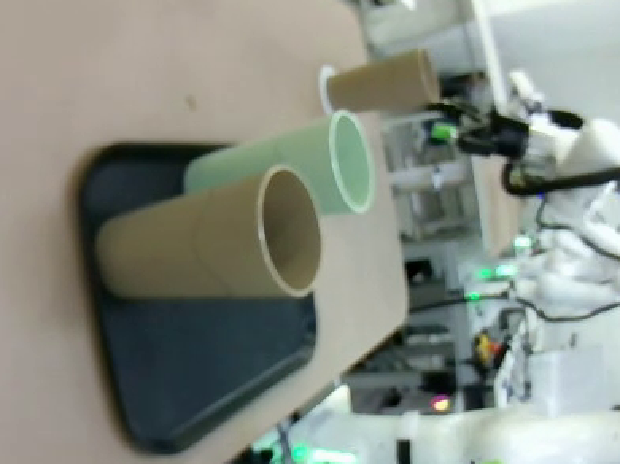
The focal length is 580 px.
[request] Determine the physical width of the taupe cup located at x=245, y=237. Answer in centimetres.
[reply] Maybe 7.1cm.
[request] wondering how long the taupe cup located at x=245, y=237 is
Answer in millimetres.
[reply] Around 167mm long.
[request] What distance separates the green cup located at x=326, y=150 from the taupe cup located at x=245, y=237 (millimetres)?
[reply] I'd say 138mm.
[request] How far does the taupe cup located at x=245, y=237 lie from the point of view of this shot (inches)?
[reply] Maybe 13.7in.
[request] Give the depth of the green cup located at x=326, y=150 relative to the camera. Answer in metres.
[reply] Somewhere near 0.447m.
